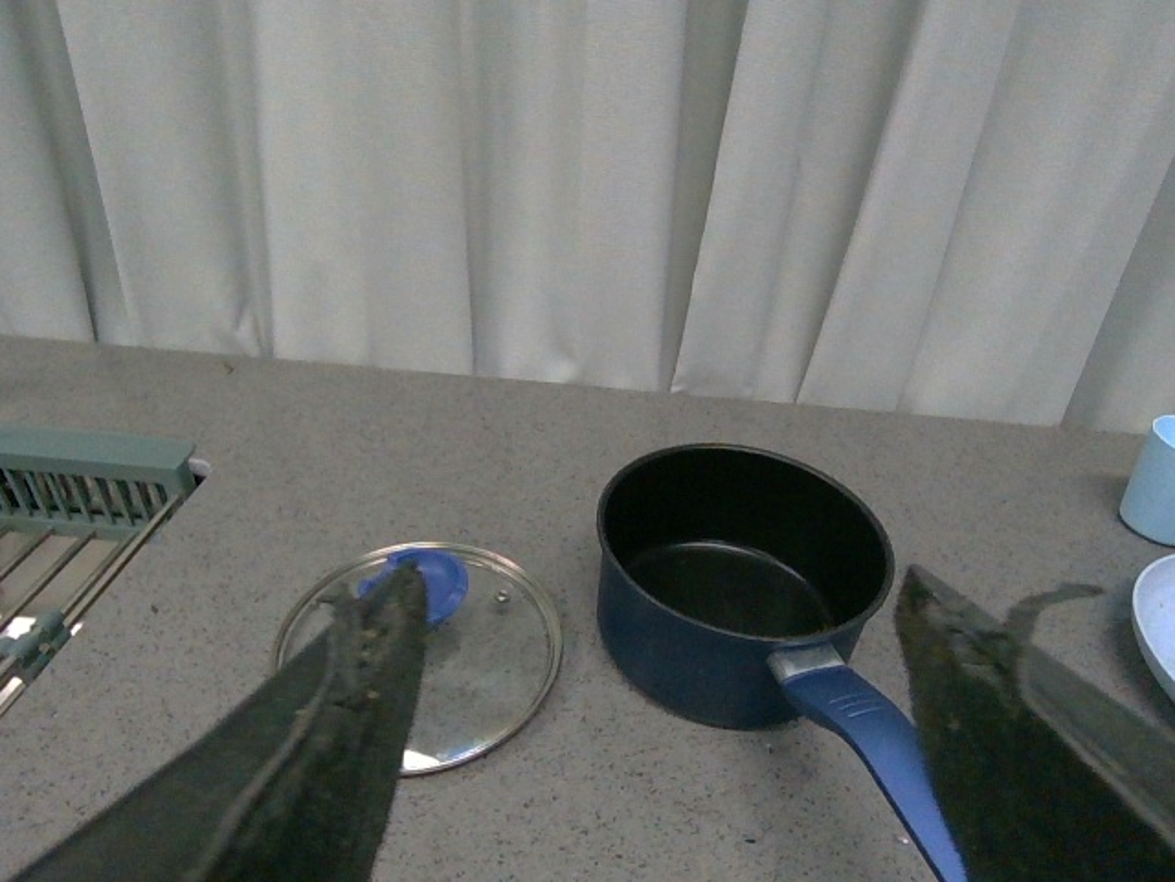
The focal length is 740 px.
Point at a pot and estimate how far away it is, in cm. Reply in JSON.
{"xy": [748, 570], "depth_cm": 51.1}
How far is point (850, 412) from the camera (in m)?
0.72
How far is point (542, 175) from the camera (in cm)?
62.4
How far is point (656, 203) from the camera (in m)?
0.62
